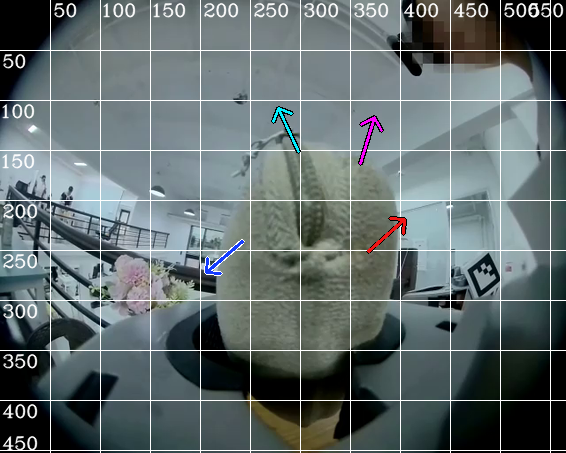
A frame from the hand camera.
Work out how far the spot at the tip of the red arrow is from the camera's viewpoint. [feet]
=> Its depth is about 7.9 feet.
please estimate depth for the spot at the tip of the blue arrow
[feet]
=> Close to 1.4 feet.
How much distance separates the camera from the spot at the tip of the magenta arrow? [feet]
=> Close to 4.3 feet.
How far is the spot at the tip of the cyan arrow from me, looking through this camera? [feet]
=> It's about 6.4 feet away.
